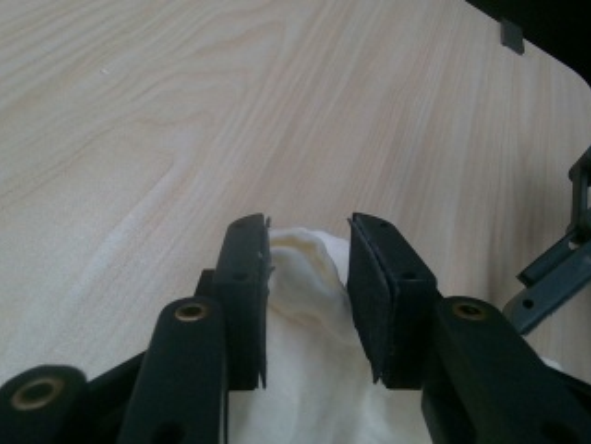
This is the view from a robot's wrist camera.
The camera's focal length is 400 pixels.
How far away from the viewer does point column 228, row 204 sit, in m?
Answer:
Depth: 0.155 meters.
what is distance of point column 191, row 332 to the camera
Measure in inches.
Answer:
It's about 2.5 inches away.
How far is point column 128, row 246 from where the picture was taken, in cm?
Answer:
Approximately 13.1 centimeters.
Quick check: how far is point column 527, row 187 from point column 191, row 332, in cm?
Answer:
23.8 centimeters
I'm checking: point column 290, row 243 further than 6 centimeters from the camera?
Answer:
Yes
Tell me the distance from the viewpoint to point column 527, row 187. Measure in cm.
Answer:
Roughly 24.3 centimeters.
